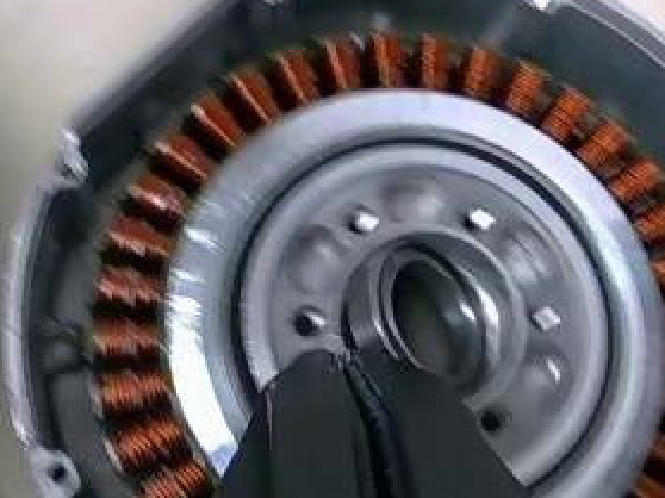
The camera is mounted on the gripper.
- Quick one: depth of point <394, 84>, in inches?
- 4.4 in
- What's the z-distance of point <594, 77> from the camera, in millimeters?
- 123 mm
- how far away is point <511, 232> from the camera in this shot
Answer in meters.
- 0.108 m
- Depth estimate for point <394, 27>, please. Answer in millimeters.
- 123 mm
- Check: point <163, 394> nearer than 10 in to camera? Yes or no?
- yes
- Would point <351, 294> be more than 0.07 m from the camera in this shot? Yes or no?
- yes
